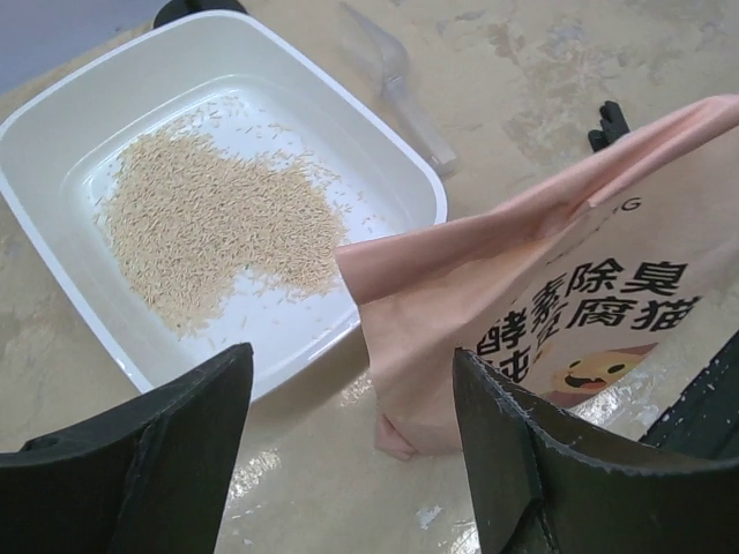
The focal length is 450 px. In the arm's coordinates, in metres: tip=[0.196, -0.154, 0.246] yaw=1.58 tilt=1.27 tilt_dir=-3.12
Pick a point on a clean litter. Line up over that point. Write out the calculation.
Clean litter: at (219, 231)
Going straight down, the gripper lands at: (374, 429)
Gap right in the picture ≈ -0.147 m
Gap up in the picture ≈ 0.179 m
Picture right, in the arm's axes = (cos(yaw), sin(yaw)) = (cos(1.58), sin(1.58)) = (-0.009, 1.000)
Picture up, in the arm's axes = (-sin(yaw), cos(yaw)) = (-1.000, -0.009)
Move = gap right × picture right + gap up × picture up = -0.147 × (-0.009, 1.000) + 0.179 × (-1.000, -0.009) = (-0.178, -0.149) m
Target = tip + move = (0.196, -0.154) + (-0.178, -0.149) = (0.018, -0.303) m
Length of the move = √((-0.178)² + (-0.149)²) = 0.232 m
Lined up to begin with (within 0.02 m)? 0.232 ≥ 0.02, so no
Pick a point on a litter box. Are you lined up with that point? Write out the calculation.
Litter box: at (277, 329)
Going straight down, the gripper lands at: (374, 429)
Gap right in the picture ≈ -0.086 m
Gap up in the picture ≈ 0.085 m
Picture right, in the arm's axes = (cos(yaw), sin(yaw)) = (cos(1.58), sin(1.58)) = (-0.009, 1.000)
Picture up, in the arm's axes = (-sin(yaw), cos(yaw)) = (-1.000, -0.009)
Move = gap right × picture right + gap up × picture up = -0.086 × (-0.009, 1.000) + 0.085 × (-1.000, -0.009) = (-0.084, -0.087) m
Target = tip + move = (0.196, -0.154) + (-0.084, -0.087) = (0.112, -0.241) m
Length of the move = √((-0.084)² + (-0.087)²) = 0.121 m
Lined up (within 0.02 m)? 0.121 ≥ 0.02, so no
